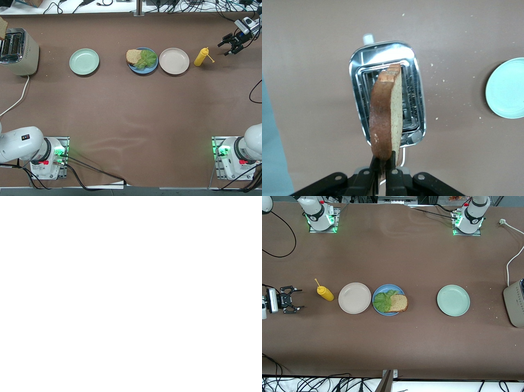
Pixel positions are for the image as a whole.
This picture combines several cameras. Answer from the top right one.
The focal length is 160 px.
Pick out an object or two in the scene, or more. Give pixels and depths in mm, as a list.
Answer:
- bread slice (385, 116): 125 mm

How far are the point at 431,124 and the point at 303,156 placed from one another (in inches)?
19.31

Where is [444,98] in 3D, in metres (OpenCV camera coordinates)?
(0.168, -0.002, 0.537)

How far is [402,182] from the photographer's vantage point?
103 millimetres

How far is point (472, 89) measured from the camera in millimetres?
527

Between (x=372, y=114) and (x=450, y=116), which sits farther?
(x=450, y=116)

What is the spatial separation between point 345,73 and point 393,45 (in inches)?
9.99

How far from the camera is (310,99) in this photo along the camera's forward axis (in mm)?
546

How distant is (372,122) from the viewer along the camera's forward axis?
12.7 centimetres

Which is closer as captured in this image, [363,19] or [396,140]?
[396,140]

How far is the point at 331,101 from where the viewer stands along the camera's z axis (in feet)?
1.789

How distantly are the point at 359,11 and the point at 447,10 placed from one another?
0.268 metres

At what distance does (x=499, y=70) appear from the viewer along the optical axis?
1.651 ft

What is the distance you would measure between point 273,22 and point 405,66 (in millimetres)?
465

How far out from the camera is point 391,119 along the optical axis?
0.419ft

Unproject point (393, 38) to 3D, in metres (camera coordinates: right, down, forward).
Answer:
(-0.002, -0.194, 0.497)

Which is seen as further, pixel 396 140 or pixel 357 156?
pixel 357 156

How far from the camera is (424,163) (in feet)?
1.941
